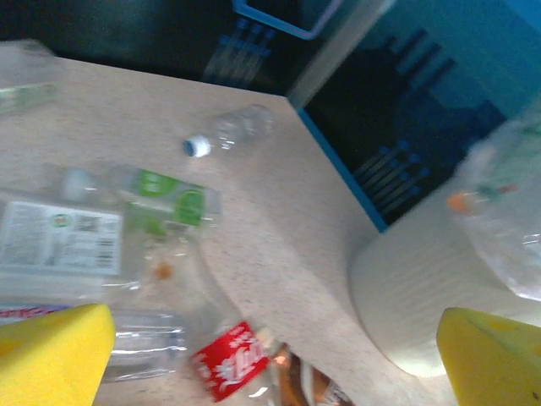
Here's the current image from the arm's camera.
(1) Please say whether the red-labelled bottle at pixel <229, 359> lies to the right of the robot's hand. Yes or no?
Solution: no
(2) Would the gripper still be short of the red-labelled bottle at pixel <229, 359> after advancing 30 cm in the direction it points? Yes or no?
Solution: no
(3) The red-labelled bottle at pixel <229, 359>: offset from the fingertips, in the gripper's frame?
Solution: 3.9 cm to the left; 17.7 cm down; 12.2 cm forward
